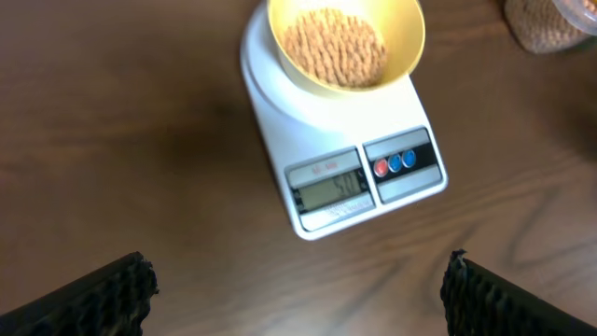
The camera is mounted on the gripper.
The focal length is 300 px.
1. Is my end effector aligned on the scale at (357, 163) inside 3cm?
no
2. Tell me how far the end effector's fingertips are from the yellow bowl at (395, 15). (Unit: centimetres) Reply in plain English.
It's 23.6cm.
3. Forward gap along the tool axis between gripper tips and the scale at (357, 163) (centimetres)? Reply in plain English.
It's 16.8cm.
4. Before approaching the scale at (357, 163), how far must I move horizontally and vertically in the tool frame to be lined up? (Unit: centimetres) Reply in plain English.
The gripper should go 4.9cm right and 4.0cm down.
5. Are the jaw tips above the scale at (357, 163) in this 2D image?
No.
